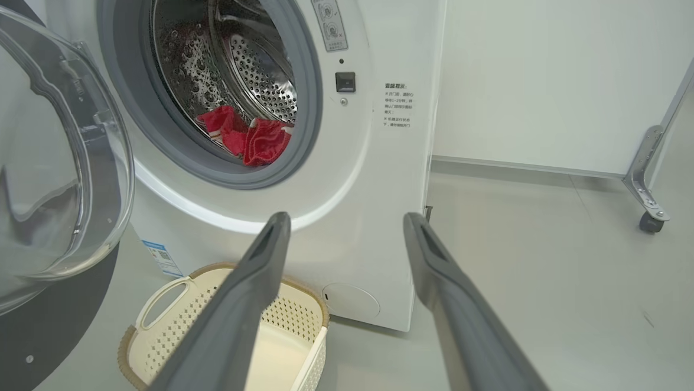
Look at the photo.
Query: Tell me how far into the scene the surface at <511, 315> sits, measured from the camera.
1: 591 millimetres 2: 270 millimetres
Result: 1: 591 millimetres
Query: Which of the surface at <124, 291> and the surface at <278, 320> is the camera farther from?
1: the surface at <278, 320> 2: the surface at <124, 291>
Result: 2: the surface at <124, 291>
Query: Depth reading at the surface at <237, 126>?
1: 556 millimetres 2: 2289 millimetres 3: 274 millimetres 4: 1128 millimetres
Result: 1: 556 millimetres
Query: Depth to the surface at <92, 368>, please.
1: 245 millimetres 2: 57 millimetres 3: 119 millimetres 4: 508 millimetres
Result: 4: 508 millimetres
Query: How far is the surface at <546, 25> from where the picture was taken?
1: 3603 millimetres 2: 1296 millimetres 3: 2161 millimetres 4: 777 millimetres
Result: 4: 777 millimetres
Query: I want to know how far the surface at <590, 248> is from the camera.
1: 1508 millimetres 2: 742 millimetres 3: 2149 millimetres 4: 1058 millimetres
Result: 2: 742 millimetres
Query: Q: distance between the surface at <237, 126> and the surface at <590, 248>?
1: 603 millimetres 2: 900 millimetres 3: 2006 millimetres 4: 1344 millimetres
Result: 2: 900 millimetres
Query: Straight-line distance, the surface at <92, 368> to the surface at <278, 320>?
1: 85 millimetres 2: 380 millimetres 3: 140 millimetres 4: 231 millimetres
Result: 2: 380 millimetres
